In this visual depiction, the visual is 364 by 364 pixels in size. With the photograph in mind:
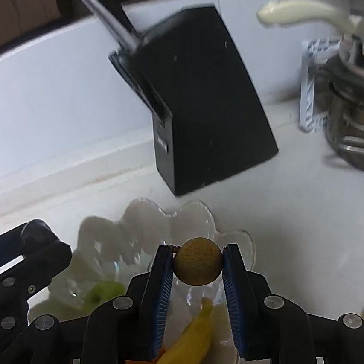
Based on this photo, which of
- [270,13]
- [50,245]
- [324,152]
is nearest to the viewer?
[50,245]

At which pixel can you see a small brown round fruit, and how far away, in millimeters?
(197, 260), 106 millimeters

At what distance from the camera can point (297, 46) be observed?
1.263ft

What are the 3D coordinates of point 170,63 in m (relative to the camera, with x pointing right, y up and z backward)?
(-0.012, 0.120, -0.249)

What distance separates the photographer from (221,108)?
11.78 inches

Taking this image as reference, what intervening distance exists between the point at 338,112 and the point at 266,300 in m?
0.35

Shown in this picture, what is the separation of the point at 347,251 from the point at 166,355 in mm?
213

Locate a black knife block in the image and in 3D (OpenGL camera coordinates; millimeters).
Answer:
[201,99], at (22, 92, -284)

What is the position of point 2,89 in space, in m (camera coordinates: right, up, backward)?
(-0.269, 0.137, -0.305)

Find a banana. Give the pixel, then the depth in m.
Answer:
[184, 349], 0.156 m

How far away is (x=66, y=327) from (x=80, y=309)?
178 millimetres

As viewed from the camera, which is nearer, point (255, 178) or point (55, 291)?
point (55, 291)

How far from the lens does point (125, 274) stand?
0.818 ft

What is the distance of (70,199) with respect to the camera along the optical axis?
1.319ft

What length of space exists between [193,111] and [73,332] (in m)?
0.26

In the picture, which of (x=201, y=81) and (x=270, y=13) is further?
(x=201, y=81)

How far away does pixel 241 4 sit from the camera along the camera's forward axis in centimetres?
32.8

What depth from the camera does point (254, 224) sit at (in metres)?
0.30

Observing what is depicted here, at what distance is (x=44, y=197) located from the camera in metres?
0.41

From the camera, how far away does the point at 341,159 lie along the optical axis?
35.7 centimetres
